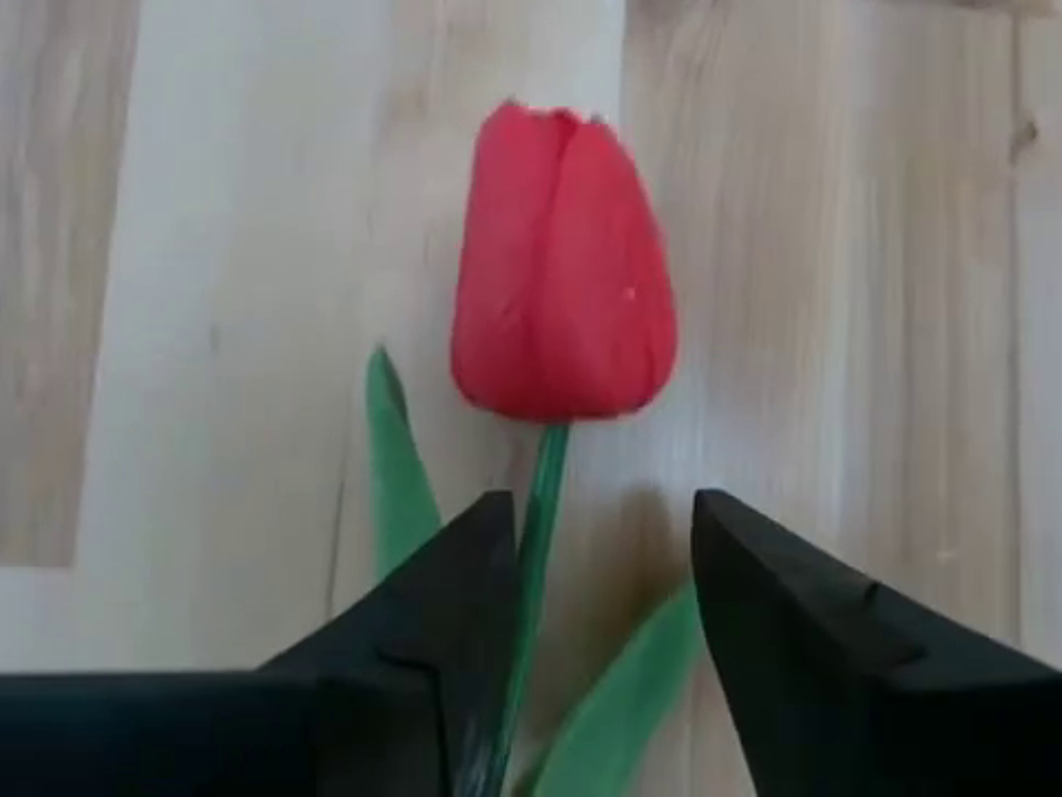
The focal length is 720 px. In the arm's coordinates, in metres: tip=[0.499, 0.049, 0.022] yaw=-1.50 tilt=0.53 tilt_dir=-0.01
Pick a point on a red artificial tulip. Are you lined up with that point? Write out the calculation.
Red artificial tulip: at (563, 266)
Spot straight below the gripper: (594, 524)
Error right in the image ≈ -0.007 m
Error up in the image ≈ 0.036 m
Image right, in the arm's axes = (cos(yaw), sin(yaw)) = (cos(-1.50), sin(-1.50)) = (0.071, -0.997)
Image up, in the arm's axes = (-sin(yaw), cos(yaw)) = (0.997, 0.071)
Move = error right · image right + error up · image up = -0.007 · (0.071, -0.997) + 0.036 · (0.997, 0.071) = (0.035, 0.010) m
New position = tip + move = (0.499, 0.049) + (0.035, 0.010) = (0.534, 0.059) m
Length of the move = √(0.035² + 0.010²) = 0.036 m
Lined up (within 0.02 m)? 0.036 ≥ 0.02, so no
